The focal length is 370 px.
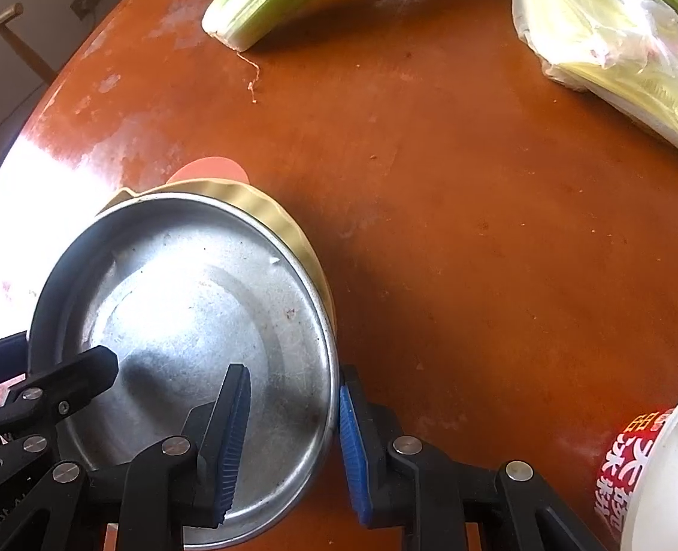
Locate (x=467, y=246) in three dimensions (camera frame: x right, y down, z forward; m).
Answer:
(0.066, -0.015, 0.182)

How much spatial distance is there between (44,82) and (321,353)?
104.6 centimetres

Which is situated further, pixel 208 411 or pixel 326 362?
pixel 326 362

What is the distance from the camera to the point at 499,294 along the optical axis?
177mm

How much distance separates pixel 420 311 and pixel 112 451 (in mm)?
157

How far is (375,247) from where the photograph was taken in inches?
7.22

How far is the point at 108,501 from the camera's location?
0.187ft

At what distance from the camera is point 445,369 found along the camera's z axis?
6.68 inches

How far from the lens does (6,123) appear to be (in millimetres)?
582

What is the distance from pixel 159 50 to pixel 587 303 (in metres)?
0.338

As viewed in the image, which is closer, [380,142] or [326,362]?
[326,362]

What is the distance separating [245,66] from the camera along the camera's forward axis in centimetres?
21.3

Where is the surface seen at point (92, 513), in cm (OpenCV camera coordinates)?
(-5.2, 5.3, 5.5)

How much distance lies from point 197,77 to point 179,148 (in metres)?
0.060

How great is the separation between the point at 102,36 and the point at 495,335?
15.33 inches

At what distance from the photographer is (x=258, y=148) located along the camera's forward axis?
0.198 m

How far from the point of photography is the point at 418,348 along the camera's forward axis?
0.565 ft

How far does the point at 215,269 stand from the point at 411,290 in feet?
0.304

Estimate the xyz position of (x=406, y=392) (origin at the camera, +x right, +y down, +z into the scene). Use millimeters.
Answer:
(33, 55, 168)

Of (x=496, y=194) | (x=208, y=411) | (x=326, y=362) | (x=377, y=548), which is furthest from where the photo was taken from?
(x=496, y=194)

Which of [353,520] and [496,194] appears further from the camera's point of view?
[496,194]

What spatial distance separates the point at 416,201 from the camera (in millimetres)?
188

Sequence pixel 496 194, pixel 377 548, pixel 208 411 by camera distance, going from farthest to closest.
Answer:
pixel 496 194 → pixel 377 548 → pixel 208 411
